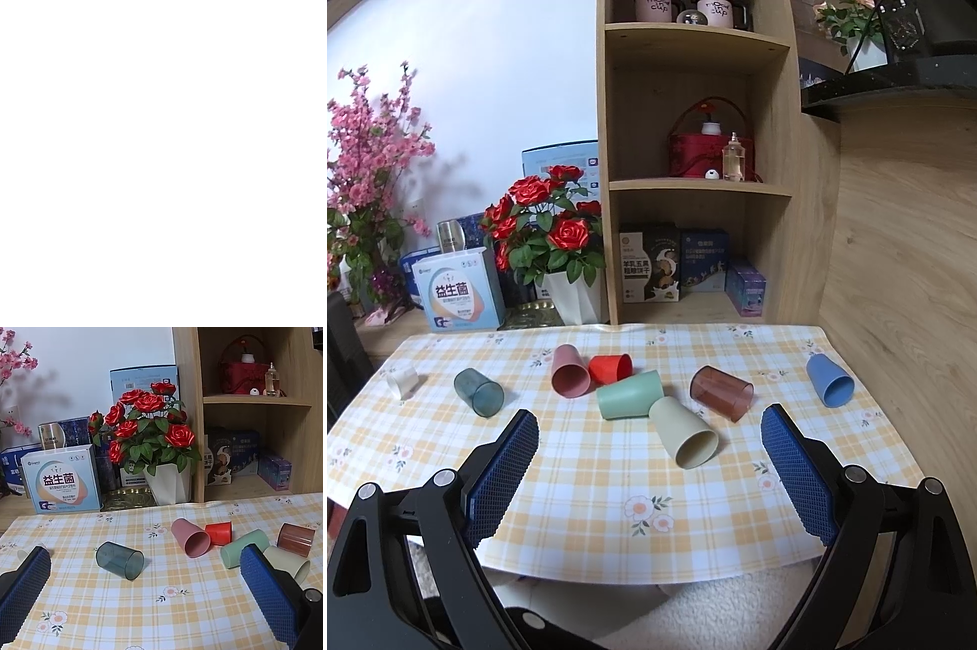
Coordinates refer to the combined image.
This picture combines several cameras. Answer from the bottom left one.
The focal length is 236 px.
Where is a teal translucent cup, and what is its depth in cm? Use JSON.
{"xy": [120, 560], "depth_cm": 47.6}
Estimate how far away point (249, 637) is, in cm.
31.5
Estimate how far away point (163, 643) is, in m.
0.335
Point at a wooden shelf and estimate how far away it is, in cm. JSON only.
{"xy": [252, 401], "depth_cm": 63.0}
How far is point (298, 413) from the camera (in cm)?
71.8
